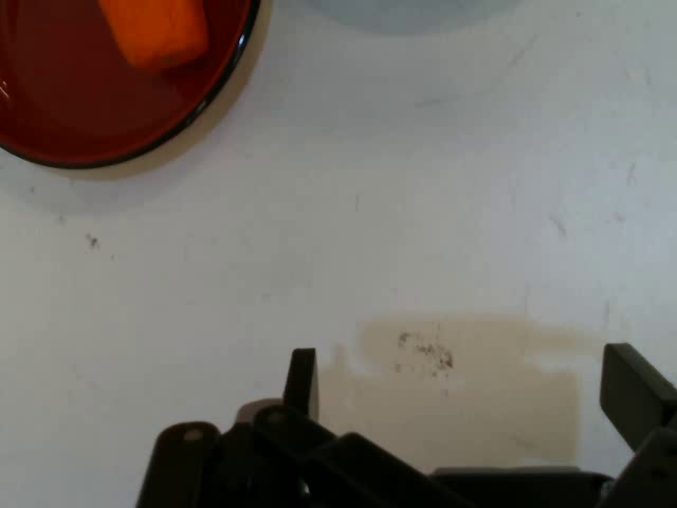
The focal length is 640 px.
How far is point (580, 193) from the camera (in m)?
0.36
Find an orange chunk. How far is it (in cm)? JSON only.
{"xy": [153, 25], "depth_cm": 37.0}
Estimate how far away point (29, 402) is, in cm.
45.3
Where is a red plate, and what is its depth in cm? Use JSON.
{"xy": [63, 118], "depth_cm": 43.6}
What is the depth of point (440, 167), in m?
0.38
